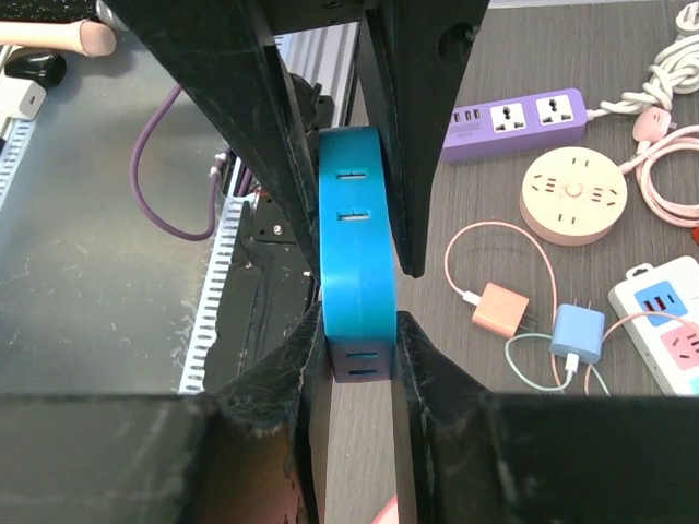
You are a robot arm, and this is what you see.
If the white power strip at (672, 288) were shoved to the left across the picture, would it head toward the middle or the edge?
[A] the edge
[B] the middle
B
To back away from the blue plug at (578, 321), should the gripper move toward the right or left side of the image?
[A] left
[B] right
A
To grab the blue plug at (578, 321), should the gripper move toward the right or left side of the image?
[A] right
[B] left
A
